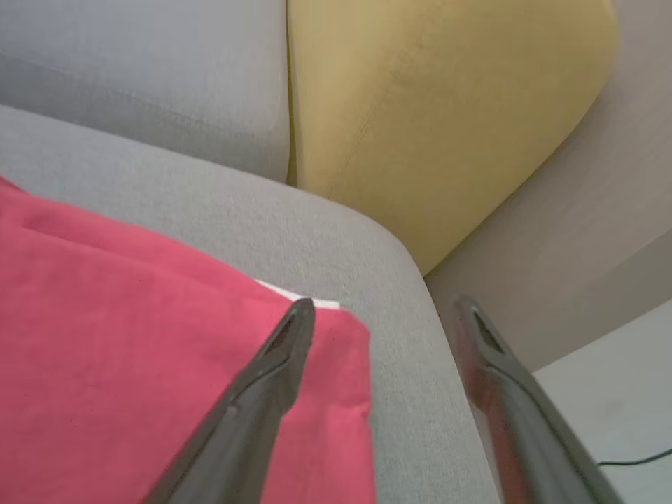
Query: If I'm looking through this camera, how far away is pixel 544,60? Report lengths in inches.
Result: Roughly 15.1 in from the viewpoint.
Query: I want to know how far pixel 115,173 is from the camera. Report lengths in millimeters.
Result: Depth: 295 mm.
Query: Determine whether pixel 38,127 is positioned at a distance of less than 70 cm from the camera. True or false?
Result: true
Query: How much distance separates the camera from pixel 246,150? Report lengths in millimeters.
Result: Roughly 479 mm.
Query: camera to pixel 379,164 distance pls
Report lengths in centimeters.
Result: Somewhere near 46.1 cm.
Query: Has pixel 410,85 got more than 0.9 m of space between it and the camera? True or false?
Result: false
